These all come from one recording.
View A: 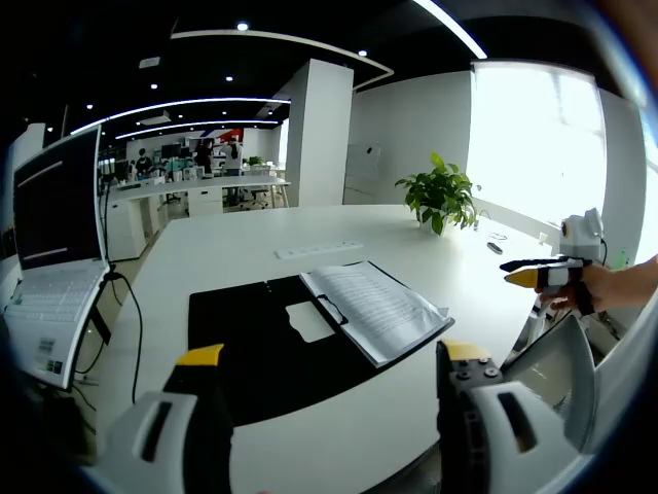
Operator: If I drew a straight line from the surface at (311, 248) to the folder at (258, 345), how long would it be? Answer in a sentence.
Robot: Going straight from the surface at (311, 248) to the folder at (258, 345) covers 0.42 metres.
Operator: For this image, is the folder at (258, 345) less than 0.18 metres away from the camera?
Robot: no
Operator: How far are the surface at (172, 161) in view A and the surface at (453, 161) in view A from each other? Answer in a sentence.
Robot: As the crow flies, the surface at (172, 161) in view A to the surface at (453, 161) in view A is 5.87 metres.
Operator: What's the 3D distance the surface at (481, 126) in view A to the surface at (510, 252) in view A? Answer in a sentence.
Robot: The surface at (481, 126) in view A and the surface at (510, 252) in view A sit about 1.96 metres from each other.
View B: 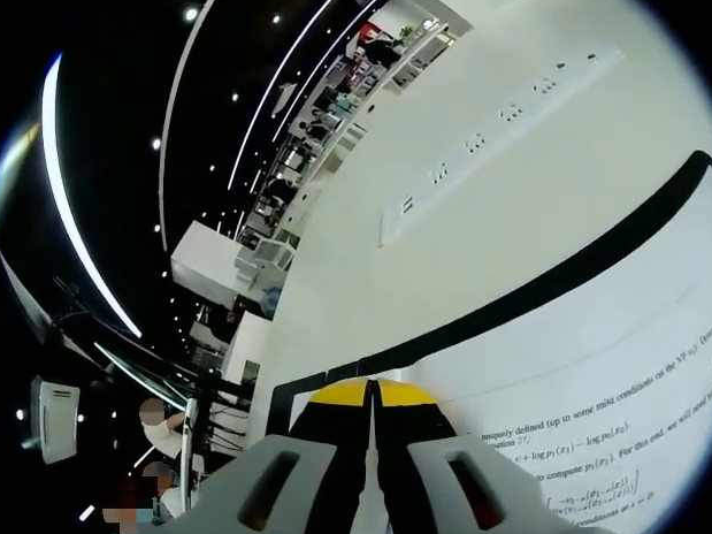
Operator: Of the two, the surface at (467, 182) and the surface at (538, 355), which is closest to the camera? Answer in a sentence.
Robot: In this photo, of the surface at (467, 182) and the surface at (538, 355), the one closer to the camera is the surface at (538, 355).
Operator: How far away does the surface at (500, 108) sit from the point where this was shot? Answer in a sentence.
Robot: The range from the camera to the surface at (500, 108) is 0.15 metres.
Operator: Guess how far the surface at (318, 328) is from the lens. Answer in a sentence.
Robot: Relative to the camera, the surface at (318, 328) sits at a depth of 0.28 metres.
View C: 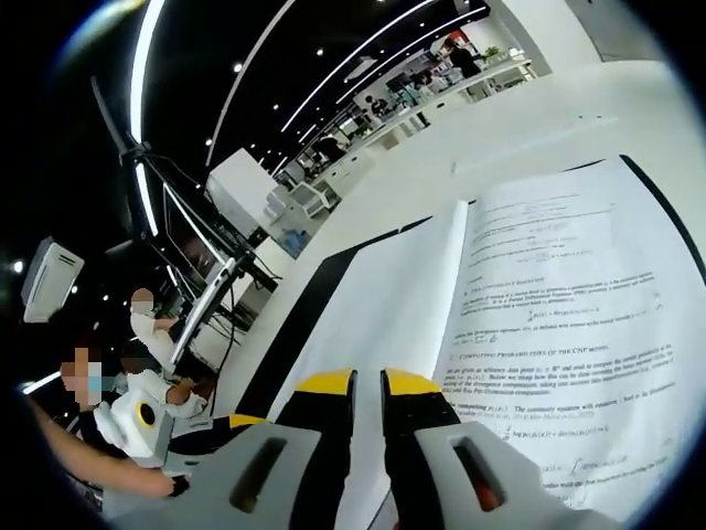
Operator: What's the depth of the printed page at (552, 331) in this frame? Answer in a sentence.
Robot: The printed page at (552, 331) lies at roughly 0.09 metres from the camera.
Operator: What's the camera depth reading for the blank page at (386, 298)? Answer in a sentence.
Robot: The distance between the lens and the blank page at (386, 298) is 0.22 metres.
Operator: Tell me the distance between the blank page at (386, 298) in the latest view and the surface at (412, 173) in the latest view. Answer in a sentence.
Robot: A string stretched from the blank page at (386, 298) in the latest view to the surface at (412, 173) in the latest view would measure 0.34 metres.
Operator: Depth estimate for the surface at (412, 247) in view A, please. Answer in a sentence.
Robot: Along the camera's viewing axis, the surface at (412, 247) in view A is 0.78 metres out.
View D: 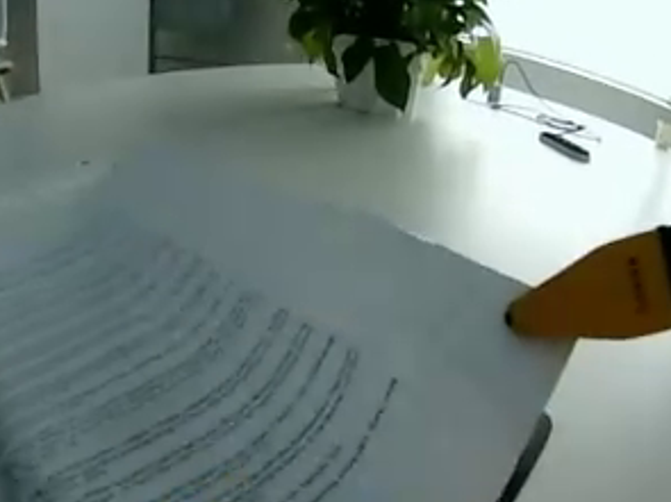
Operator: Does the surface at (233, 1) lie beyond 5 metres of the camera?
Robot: no
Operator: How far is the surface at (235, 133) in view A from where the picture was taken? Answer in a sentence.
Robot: The surface at (235, 133) in view A has a depth from the camera of 5.87 metres.
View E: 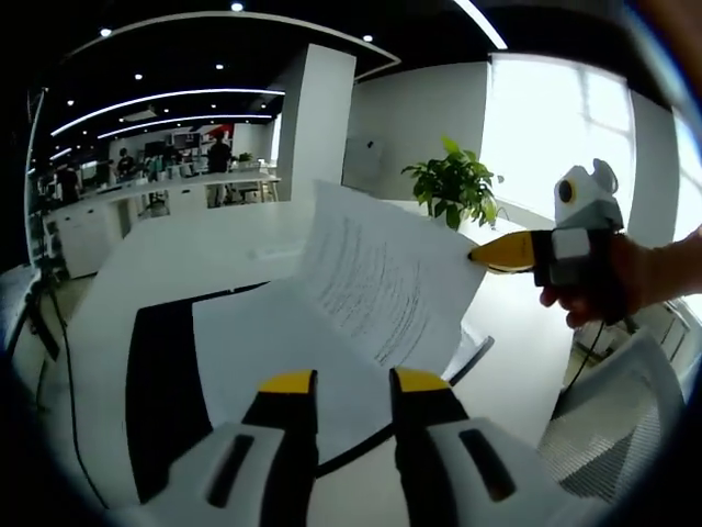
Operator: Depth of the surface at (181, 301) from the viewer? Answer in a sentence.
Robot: The photo places the surface at (181, 301) at a depth of 0.30 metres.
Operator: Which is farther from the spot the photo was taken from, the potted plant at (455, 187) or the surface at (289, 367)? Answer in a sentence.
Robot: Of the potted plant at (455, 187) and the surface at (289, 367), the one farther from the camera is the potted plant at (455, 187).
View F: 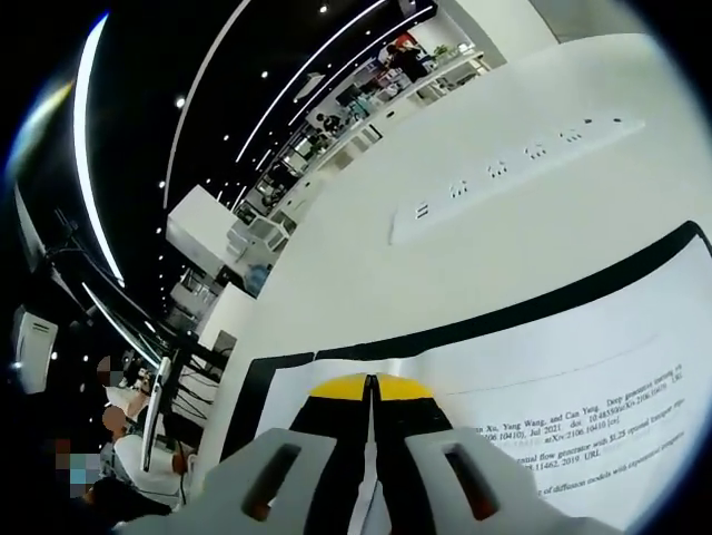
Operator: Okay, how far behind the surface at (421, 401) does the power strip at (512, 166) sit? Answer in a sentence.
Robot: With the surface at (421, 401) set to zero depth, the power strip at (512, 166) sits at 0.08 metres.
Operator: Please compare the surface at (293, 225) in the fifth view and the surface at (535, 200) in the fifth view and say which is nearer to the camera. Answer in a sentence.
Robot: Of the surface at (535, 200) in the fifth view and the surface at (293, 225) in the fifth view, the one nearer the lens is the surface at (293, 225) in the fifth view.
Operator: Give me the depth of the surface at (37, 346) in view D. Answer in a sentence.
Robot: Along the camera's viewing axis, the surface at (37, 346) in view D is 0.19 metres out.
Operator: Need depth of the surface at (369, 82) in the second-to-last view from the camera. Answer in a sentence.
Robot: The z-distance from the camera to the surface at (369, 82) in the second-to-last view is 3.14 metres.
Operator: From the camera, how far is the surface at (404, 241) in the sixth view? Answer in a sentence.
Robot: As far as I can tell, the surface at (404, 241) in the sixth view is 0.22 metres from the camera.
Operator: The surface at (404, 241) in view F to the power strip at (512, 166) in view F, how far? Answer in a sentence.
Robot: Between the surface at (404, 241) in view F and the power strip at (512, 166) in view F, the distance is 0.13 metres.
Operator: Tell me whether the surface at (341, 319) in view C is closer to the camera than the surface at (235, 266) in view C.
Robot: yes
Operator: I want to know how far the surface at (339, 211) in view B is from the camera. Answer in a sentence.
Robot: As far as I can tell, the surface at (339, 211) in view B is 0.46 metres from the camera.
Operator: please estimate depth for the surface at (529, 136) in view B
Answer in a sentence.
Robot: The distance from the camera to the surface at (529, 136) in view B is 0.11 metres.
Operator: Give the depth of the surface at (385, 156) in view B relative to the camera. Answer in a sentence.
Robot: The surface at (385, 156) in view B sits 0.37 metres from the camera.
